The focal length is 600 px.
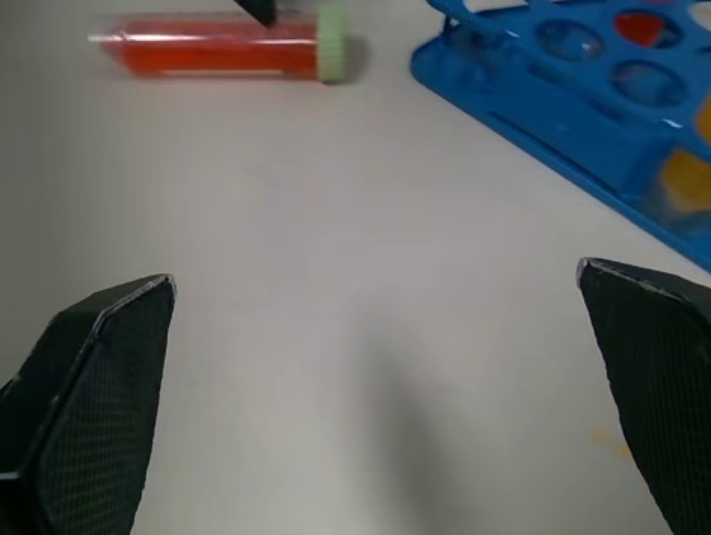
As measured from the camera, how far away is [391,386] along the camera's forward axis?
0.209 m

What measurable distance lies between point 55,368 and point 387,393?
15.4 centimetres

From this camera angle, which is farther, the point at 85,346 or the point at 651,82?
the point at 651,82

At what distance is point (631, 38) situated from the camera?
0.269m

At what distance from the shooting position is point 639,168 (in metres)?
0.242

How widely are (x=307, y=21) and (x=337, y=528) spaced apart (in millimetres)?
217

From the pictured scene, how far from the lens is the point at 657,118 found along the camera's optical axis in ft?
0.758

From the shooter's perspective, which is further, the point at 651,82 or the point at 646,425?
the point at 651,82

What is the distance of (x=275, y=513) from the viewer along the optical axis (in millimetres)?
184

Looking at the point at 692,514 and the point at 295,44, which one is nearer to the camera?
the point at 692,514

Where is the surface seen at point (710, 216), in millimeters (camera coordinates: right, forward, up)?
(139, 239, 20)

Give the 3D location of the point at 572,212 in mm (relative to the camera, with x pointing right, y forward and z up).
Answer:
(93, 261, 24)

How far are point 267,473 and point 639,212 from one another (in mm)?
181

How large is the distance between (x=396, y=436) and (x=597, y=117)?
0.149m

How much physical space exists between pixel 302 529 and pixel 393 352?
67mm

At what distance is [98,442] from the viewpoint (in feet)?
0.219

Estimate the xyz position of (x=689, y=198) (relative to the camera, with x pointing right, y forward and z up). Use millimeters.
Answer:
(130, 239, 27)

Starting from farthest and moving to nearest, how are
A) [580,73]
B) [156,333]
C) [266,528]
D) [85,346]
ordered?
[580,73] → [266,528] → [156,333] → [85,346]

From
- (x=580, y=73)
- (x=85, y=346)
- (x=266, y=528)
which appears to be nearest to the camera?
(x=85, y=346)

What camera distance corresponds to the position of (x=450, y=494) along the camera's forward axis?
18.9 centimetres

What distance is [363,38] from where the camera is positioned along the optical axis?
315 mm

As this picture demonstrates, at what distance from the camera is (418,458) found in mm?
196
